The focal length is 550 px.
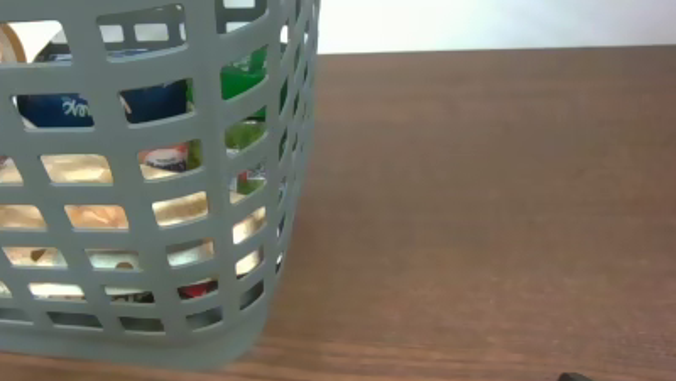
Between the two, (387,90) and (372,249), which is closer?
(372,249)

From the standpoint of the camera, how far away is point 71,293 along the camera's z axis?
0.772 feet

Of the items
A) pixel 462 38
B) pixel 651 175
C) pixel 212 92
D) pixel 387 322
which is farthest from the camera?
pixel 462 38

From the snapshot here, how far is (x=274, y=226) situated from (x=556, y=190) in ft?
0.799

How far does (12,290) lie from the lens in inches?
8.98

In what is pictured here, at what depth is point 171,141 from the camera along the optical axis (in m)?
0.174

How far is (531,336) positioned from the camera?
30.3 cm

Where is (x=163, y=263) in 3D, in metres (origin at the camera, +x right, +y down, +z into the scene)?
(-0.069, 0.029, 0.210)

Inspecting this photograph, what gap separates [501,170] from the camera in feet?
1.397

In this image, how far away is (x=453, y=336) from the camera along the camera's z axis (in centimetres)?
30.2

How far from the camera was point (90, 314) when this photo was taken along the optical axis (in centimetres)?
24.2

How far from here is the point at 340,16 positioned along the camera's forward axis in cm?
58.3

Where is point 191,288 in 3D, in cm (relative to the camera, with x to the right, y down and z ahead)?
(-6.5, 4.3, 23.6)

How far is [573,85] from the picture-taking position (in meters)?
0.535

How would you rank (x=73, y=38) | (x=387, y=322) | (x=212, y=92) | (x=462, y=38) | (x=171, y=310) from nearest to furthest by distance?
(x=73, y=38)
(x=212, y=92)
(x=171, y=310)
(x=387, y=322)
(x=462, y=38)

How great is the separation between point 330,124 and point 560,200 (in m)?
0.193

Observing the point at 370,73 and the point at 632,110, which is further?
the point at 370,73

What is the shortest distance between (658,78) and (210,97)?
1.647 feet

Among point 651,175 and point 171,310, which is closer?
point 171,310

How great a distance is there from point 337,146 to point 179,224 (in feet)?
0.874

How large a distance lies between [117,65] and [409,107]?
0.376 metres

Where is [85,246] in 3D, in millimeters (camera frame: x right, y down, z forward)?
(-99, 22, 203)

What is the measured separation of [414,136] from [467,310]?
0.189 m
